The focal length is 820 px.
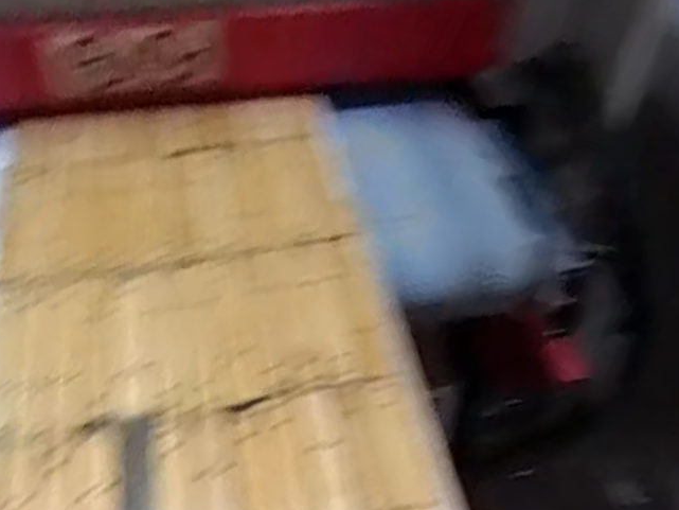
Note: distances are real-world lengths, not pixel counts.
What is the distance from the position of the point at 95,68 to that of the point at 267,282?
376mm

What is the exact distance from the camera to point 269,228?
2.838 feet

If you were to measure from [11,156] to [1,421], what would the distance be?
1.221 feet

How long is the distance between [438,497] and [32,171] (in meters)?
0.581

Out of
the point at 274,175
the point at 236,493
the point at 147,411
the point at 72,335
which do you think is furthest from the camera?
the point at 274,175

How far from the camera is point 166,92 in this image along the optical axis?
1.021 meters

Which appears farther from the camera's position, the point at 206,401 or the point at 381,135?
the point at 381,135

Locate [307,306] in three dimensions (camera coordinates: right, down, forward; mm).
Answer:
(-29, 49, 761)

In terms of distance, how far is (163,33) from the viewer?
3.231 feet

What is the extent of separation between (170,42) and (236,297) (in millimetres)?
377

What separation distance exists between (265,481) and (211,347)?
153 mm

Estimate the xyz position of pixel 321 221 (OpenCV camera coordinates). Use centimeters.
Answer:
(-1.8, -3.4, 85.4)

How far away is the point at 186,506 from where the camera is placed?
0.597m

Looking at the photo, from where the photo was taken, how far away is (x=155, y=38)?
98.4 cm

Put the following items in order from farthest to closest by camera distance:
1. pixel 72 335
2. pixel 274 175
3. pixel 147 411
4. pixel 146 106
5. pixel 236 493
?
pixel 146 106
pixel 274 175
pixel 72 335
pixel 147 411
pixel 236 493

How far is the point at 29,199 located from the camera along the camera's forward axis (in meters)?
0.889

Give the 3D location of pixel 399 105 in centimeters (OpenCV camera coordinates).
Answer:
(7.7, -18.9, 107.0)

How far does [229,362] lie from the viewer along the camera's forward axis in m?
0.712

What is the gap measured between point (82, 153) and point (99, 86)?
0.313 ft

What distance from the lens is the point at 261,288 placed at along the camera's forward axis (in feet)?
2.555

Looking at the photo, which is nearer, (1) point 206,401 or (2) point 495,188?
(1) point 206,401

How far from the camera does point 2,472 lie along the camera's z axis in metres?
0.621

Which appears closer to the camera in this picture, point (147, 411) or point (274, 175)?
point (147, 411)
